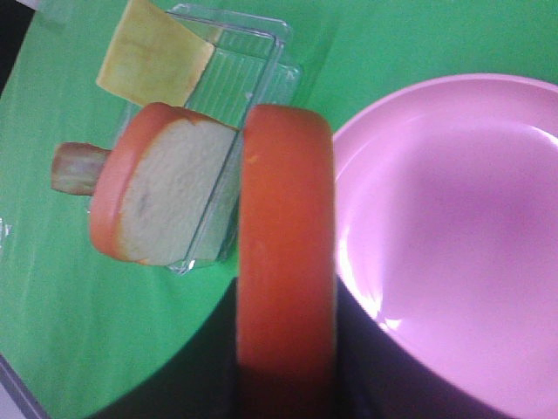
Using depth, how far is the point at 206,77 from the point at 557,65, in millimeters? 275 mm
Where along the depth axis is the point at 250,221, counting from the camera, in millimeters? 83 mm
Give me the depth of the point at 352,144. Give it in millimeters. 293 mm
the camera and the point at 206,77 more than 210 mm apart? Yep
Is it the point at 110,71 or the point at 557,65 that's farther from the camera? The point at 110,71
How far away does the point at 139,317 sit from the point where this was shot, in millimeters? 396 mm
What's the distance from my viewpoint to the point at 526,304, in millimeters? 235 mm
